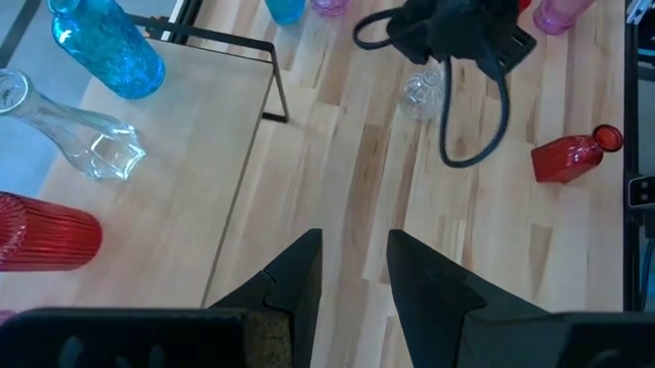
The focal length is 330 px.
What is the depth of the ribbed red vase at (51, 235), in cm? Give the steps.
Real size ≈ 5.7 cm
Edges: (51, 203), (51, 270)
Apparent size = 270 - 203 = 67 px
Distance from the camera = focal length × real size / apparent size = 330 × 5.7 / 67 = 28.1 cm
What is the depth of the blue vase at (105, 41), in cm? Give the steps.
Real size ≈ 6.0 cm
Edges: (82, 65), (128, 18)
Apparent size = √((128 - 82)² + (65 - 18)²) = 66 px
Distance from the camera = focal length × real size / apparent size = 330 × 6.0 / 66 = 30.0 cm
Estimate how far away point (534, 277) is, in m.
0.464
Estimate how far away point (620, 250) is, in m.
0.474
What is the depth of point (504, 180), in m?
0.499
